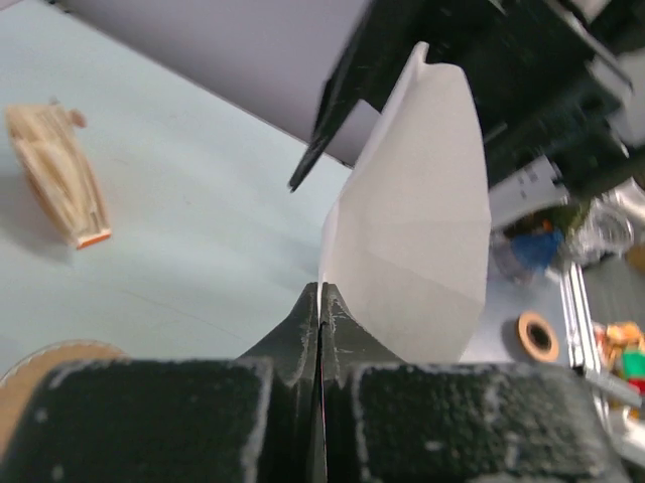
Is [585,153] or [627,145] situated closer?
[627,145]

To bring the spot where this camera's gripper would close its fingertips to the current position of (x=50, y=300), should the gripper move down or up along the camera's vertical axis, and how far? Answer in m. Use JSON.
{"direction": "down", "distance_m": 0.050}

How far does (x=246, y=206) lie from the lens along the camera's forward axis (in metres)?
0.665

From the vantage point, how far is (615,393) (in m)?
0.775

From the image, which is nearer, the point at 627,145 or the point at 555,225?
the point at 627,145

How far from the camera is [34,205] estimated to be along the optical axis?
51.9cm

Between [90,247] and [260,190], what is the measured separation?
0.282 metres

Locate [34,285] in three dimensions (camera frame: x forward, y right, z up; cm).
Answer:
(47.1, -35.2, -4.9)

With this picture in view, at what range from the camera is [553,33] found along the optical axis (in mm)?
164

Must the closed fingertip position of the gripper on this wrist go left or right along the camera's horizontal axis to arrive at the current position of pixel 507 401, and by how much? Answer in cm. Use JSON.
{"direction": "right", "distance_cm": 1.7}

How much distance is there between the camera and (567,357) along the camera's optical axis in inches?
31.73

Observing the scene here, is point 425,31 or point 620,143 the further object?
point 620,143

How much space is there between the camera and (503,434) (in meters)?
0.031

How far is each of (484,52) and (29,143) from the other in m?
0.480

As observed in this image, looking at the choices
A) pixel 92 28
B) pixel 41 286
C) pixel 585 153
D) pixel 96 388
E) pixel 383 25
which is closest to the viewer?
pixel 96 388

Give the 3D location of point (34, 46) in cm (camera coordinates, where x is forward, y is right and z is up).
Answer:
(65.3, -48.7, 33.1)

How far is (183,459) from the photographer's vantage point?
0.030 m

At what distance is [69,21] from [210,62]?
0.251m

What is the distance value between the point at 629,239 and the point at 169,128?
3.207 ft

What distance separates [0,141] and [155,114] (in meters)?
0.227

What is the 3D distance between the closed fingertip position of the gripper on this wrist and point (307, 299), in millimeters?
25

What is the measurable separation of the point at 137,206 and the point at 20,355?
241mm

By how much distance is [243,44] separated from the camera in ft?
2.450

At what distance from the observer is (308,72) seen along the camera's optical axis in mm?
758

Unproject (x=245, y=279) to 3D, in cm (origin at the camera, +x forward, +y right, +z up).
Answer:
(59.5, -12.2, -5.2)

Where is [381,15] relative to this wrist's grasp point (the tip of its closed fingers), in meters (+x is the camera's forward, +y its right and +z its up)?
(0.021, 0.026, 0.118)

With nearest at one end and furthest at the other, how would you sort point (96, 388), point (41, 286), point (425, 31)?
point (96, 388), point (425, 31), point (41, 286)
